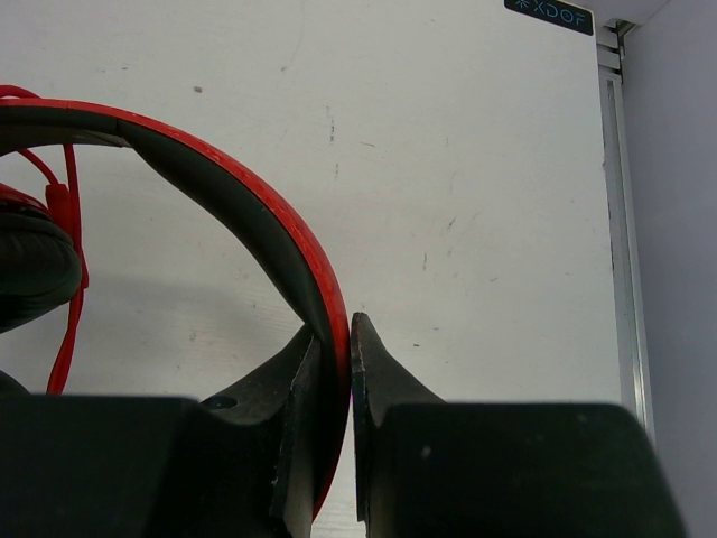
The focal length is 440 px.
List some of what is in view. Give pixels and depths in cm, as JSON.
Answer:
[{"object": "red headband", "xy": [219, 168], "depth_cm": 11.5}]

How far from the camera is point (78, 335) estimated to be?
0.946 ft

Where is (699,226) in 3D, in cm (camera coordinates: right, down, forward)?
(31.8, -4.5, 40.5)

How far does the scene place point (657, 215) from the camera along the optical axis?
44.9 centimetres

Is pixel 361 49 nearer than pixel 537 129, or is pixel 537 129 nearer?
pixel 361 49

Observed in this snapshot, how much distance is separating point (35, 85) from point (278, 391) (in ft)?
1.182

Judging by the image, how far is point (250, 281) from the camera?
1.064 ft

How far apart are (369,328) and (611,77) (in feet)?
1.711

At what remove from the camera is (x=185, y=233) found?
321 millimetres

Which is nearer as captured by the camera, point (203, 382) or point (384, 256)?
point (203, 382)

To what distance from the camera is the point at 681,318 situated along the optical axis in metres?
0.407

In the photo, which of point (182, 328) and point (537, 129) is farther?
point (537, 129)

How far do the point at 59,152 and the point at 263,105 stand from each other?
0.154 m

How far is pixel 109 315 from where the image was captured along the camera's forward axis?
0.296m

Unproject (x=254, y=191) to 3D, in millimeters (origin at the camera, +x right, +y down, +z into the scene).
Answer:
(-27, -22, 116)

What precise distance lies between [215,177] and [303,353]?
5.2 cm

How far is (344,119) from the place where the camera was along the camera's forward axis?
0.376 metres

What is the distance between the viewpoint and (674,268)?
0.421 metres
